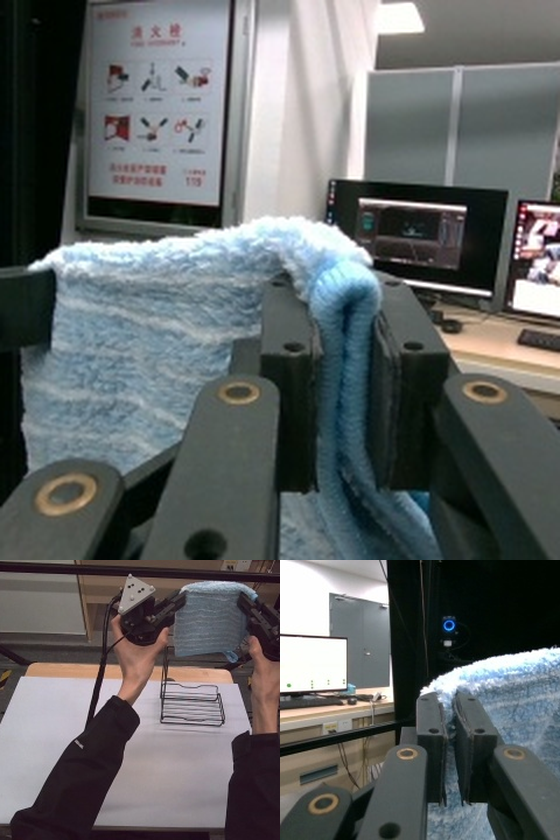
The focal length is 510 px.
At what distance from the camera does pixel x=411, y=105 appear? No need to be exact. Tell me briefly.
Pixel x=411, y=105 lies at roughly 191 cm from the camera.
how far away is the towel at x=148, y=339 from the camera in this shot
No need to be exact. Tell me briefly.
The depth of the towel at x=148, y=339 is 16 cm.
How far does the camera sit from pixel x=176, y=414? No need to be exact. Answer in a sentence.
Relative to the camera, pixel x=176, y=414 sits at a depth of 14 cm.
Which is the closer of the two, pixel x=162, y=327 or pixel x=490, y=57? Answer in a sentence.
Between pixel x=490, y=57 and pixel x=162, y=327, the nearer to the camera turns out to be pixel x=162, y=327.
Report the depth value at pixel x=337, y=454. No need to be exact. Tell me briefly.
The image puts pixel x=337, y=454 at a depth of 9 cm.
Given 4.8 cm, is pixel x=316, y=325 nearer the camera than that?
no
